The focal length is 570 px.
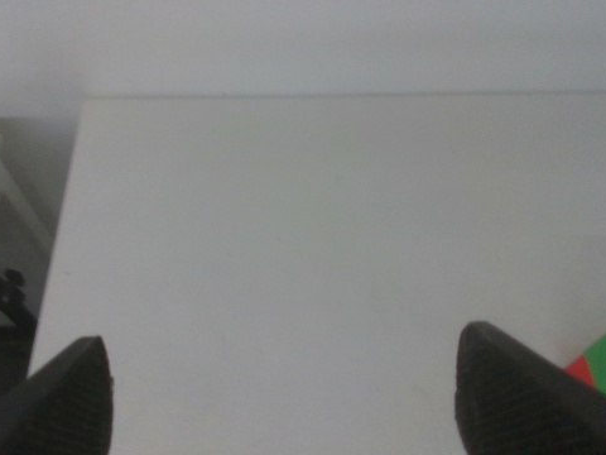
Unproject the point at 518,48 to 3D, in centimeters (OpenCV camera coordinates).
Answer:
(22.4, -18.6, 61.3)

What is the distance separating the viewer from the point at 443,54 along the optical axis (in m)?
0.61

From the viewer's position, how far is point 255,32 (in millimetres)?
578

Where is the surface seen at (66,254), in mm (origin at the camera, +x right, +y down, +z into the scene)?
(-234, 27, 556)

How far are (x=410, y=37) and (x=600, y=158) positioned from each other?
9.50 inches

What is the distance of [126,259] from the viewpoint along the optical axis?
1.815 ft

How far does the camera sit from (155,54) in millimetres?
599

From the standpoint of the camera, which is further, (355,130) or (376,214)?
(355,130)

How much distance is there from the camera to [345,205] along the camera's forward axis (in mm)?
592

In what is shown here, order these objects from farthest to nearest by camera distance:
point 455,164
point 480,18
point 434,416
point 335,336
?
point 455,164, point 480,18, point 335,336, point 434,416

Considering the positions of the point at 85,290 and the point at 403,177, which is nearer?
the point at 85,290

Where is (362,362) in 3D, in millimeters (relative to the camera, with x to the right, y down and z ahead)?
(52, 117, 503)

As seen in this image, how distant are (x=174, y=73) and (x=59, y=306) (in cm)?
27.6

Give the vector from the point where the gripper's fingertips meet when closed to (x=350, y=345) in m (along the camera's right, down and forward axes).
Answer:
(0.045, 0.074, 0.391)

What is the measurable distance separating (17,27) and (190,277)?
306 millimetres

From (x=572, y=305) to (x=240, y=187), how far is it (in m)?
0.34

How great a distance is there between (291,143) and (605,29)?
1.113 ft

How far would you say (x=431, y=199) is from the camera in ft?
1.96

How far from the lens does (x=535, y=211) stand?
59.1 cm

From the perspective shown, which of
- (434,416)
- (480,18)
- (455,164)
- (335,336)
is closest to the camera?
(434,416)

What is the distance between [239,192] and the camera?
59.9 cm

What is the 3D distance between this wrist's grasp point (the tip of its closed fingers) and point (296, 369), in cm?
39.0

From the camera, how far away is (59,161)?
74.4 centimetres

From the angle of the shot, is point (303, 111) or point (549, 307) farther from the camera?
point (303, 111)

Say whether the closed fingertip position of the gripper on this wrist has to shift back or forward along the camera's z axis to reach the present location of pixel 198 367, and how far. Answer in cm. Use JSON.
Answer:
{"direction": "forward", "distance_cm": 37.9}

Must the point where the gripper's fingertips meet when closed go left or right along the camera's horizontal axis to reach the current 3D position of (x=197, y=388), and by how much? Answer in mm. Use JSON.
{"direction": "left", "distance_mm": 88}

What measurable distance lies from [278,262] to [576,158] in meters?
0.34
